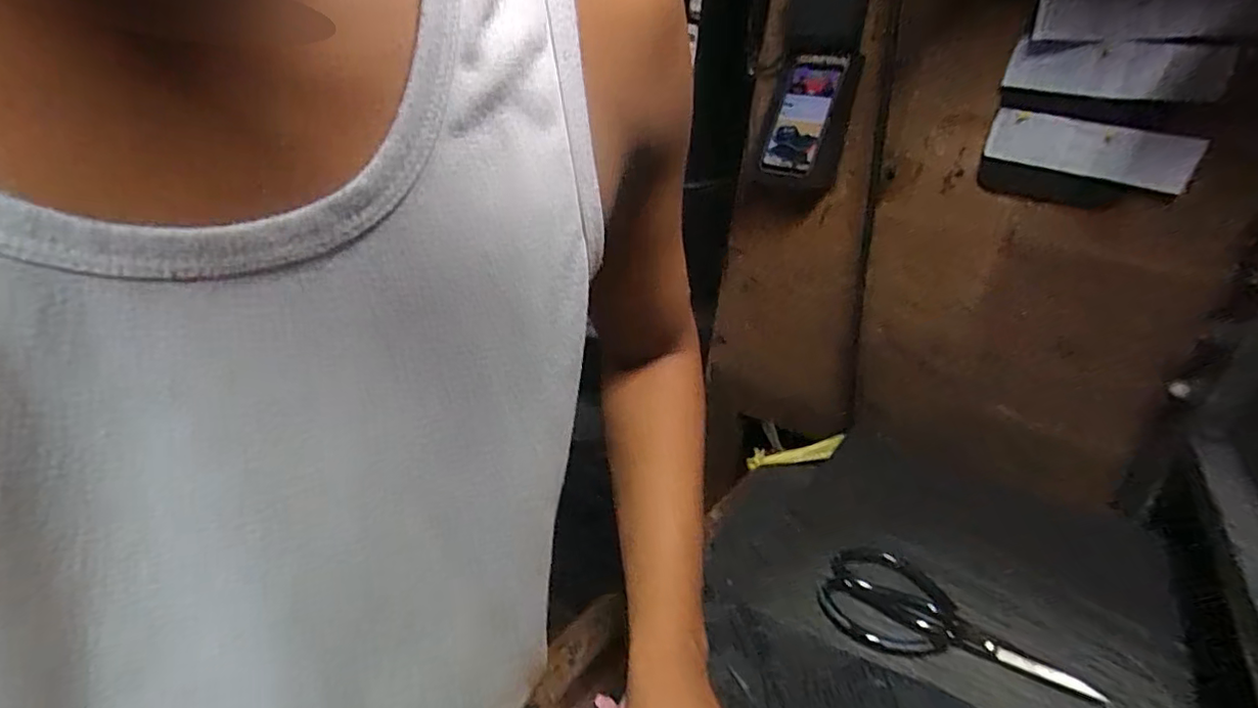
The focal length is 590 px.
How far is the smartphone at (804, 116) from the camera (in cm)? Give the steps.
Opposite edges: (822, 55), (779, 175)
True size parallel to the image plane ≈ 18.8 cm
Size in pixels = √((822 − 779)² + (175 − 55)²) = 127 px
Distance from the camera = focal length × true size ÷ size in pixels = 590 × 18.8 ÷ 127 = 87.3 cm
